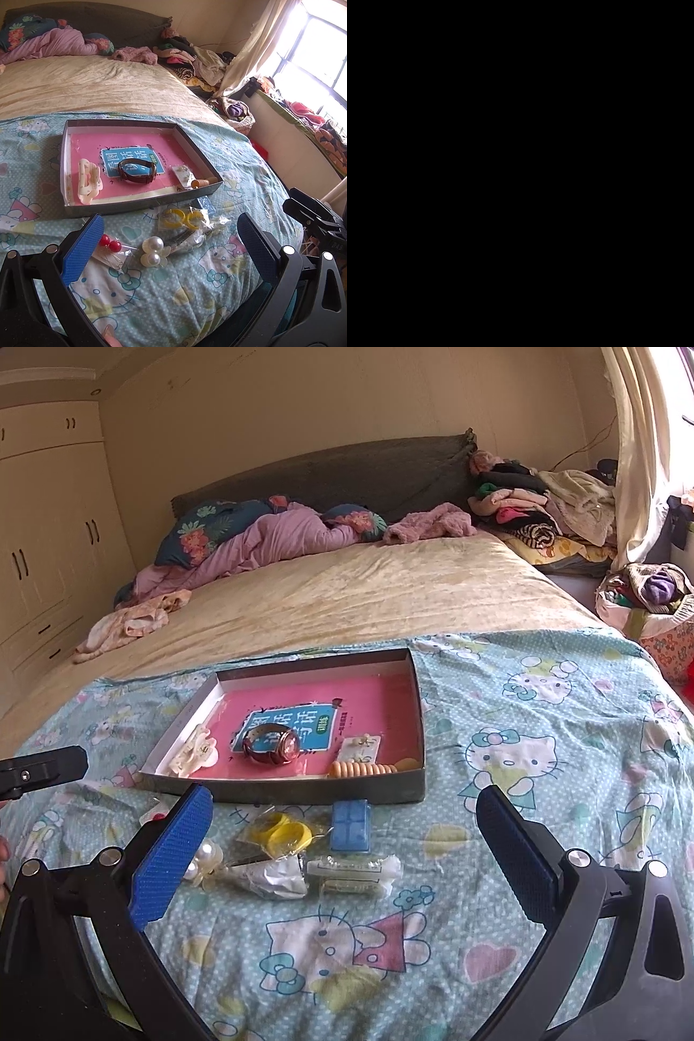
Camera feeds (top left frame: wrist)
| spatial distance point (164, 193) to the cartoon-print quilt at (223, 280) (centimetres) | 19 |
| sensor-to-cartoon-print quilt at (223, 280) distance (centimetres) | 22 |
| camera-to-tray at (140, 205) distance (centimetres) | 24 |
| viewer distance to point (223, 224) (centimetres) | 29 |
| measured depth of point (216, 134) (centimetres) | 60 |
| point (221, 55) range from camera (centimetres) | 170 |
| point (164, 193) depth (centimetres) | 30 |
| point (195, 216) range from camera (centimetres) | 26 |
